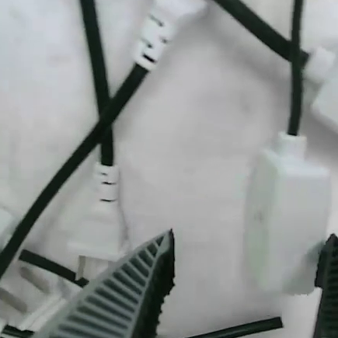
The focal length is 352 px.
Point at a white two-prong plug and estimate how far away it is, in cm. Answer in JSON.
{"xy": [98, 235], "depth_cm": 13.8}
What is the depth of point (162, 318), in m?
0.162
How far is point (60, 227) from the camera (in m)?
0.140
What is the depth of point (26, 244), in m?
0.144
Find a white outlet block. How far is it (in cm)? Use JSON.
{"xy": [287, 220], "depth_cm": 11.6}
